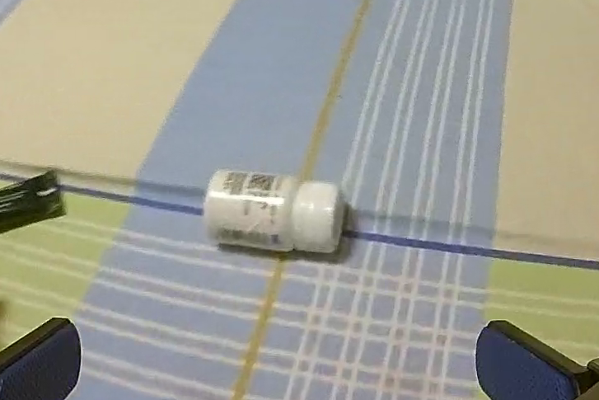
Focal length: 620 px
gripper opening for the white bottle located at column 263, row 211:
26 millimetres
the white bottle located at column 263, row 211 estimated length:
50 millimetres
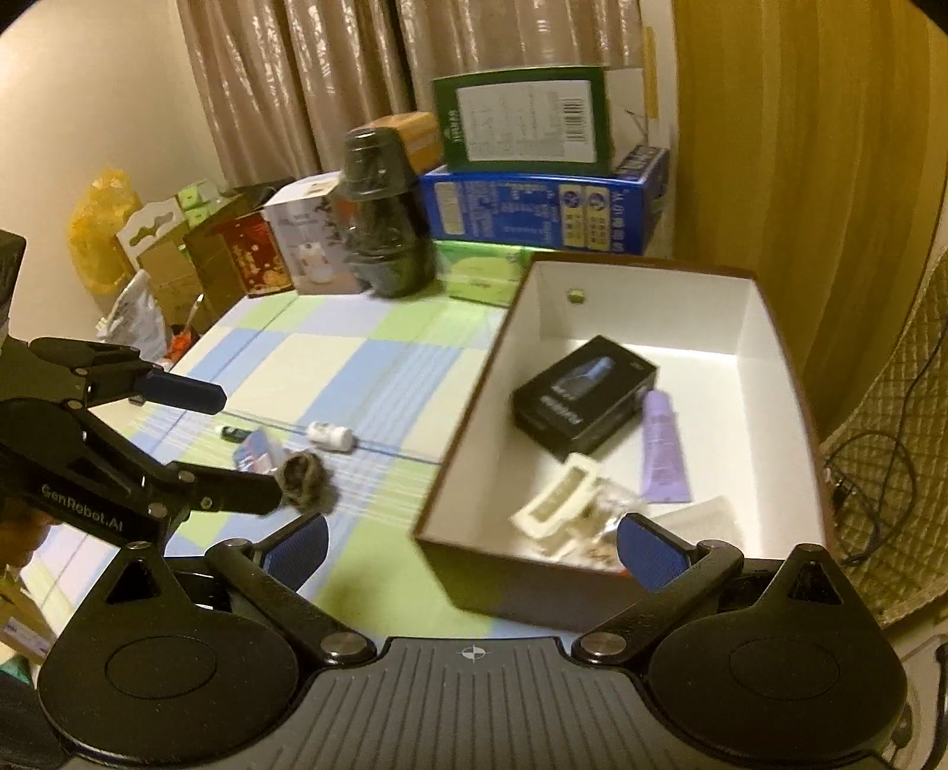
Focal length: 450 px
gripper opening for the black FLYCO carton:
88 millimetres
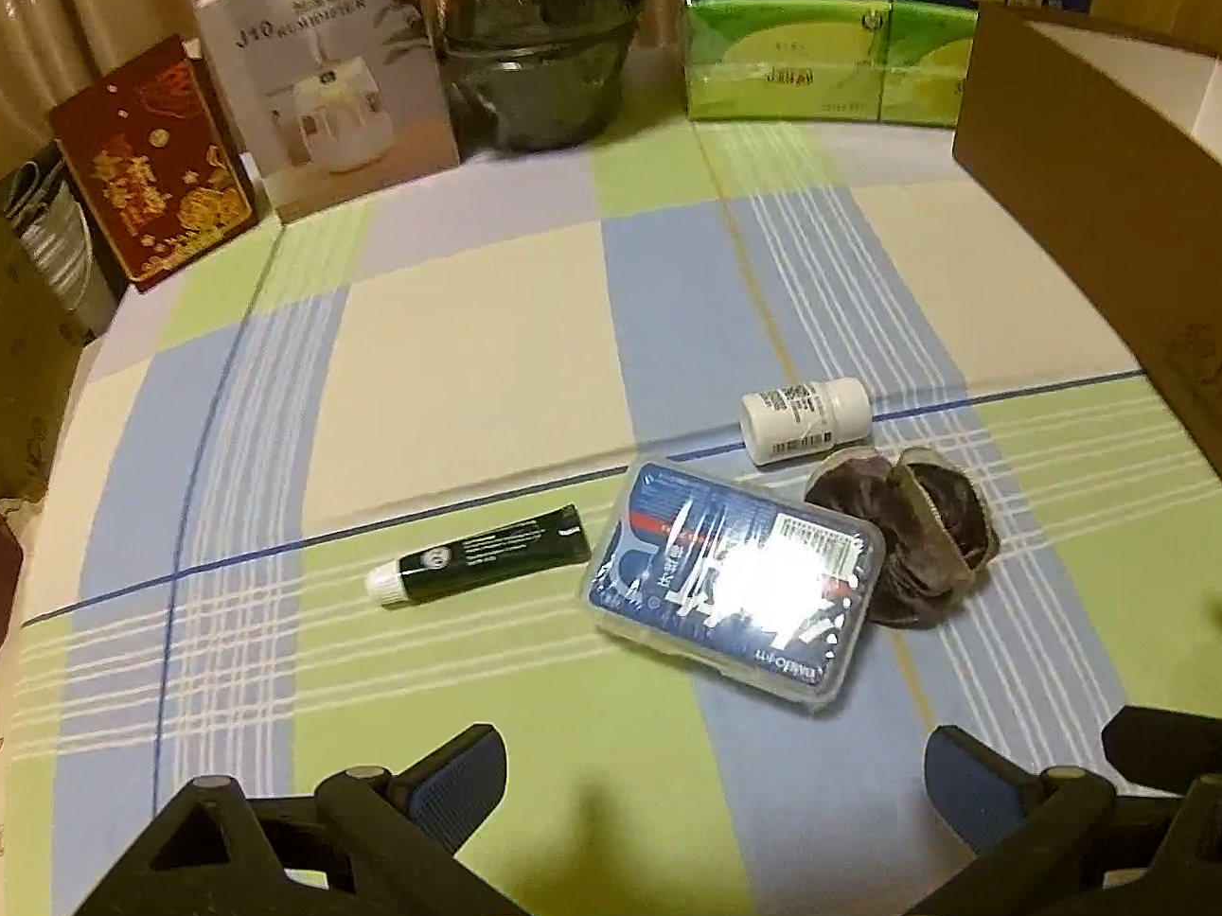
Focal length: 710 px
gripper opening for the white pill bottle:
27 millimetres
